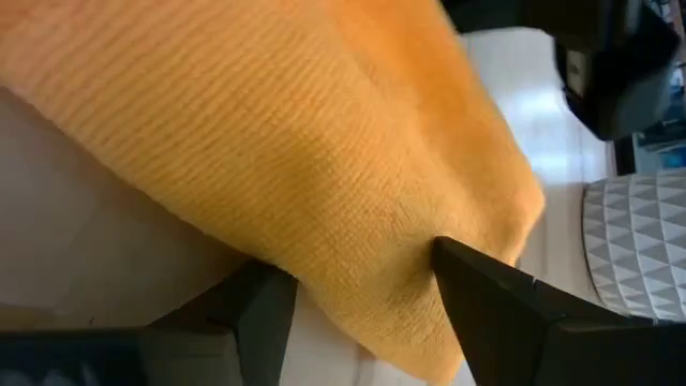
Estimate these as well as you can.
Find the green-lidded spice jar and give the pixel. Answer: can't see any green-lidded spice jar
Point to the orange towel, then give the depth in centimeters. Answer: (364, 247), 9.4 cm
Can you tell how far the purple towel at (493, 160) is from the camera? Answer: not found
